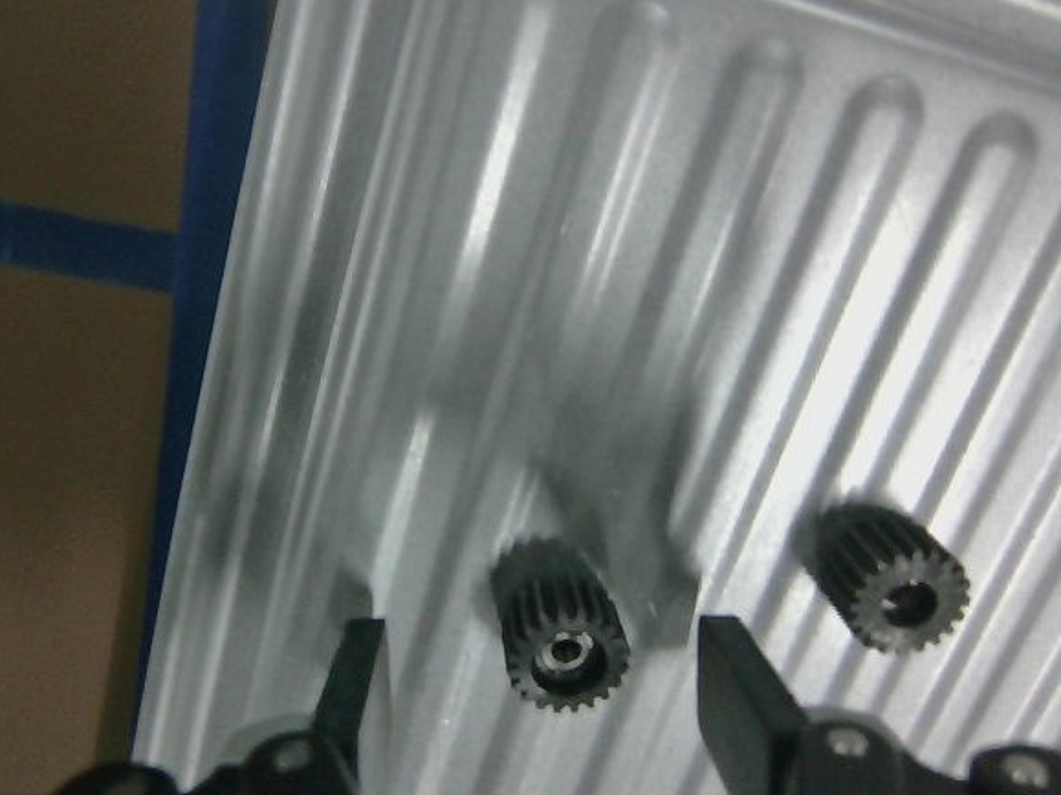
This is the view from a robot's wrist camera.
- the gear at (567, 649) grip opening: 2.0 cm
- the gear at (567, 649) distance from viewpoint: 15.0 cm
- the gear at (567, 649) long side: 2.9 cm
